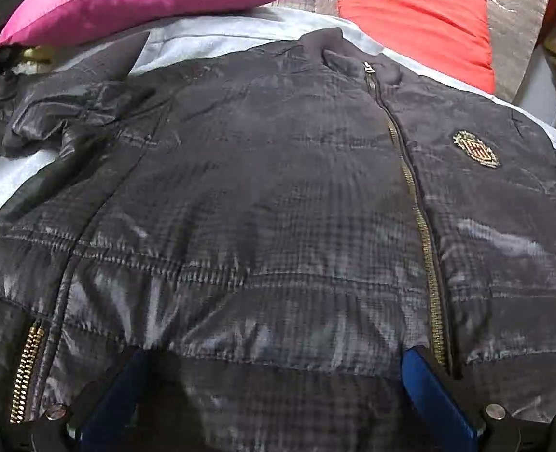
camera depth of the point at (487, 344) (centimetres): 10.0
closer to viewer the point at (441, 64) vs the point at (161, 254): point at (161, 254)
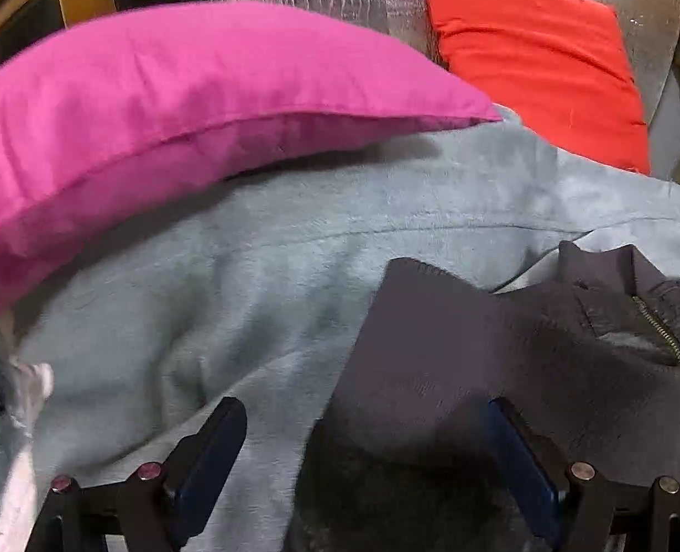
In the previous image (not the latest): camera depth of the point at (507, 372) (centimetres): 9.0
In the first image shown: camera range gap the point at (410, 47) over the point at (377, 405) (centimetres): 43.1
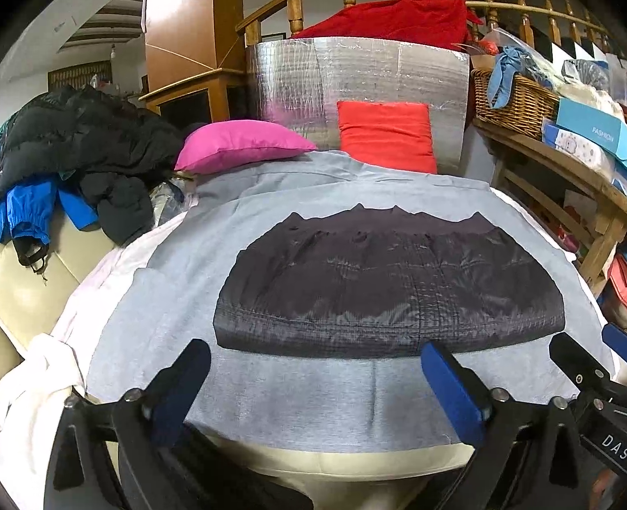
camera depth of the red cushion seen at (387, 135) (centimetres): 79.8
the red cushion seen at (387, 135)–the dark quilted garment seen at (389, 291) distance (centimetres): 72.5
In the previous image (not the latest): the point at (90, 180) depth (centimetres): 10.9
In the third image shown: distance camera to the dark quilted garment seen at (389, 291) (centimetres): 27.2
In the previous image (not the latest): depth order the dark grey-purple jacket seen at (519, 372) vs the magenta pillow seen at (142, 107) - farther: dark grey-purple jacket
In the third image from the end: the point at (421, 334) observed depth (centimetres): 10.5
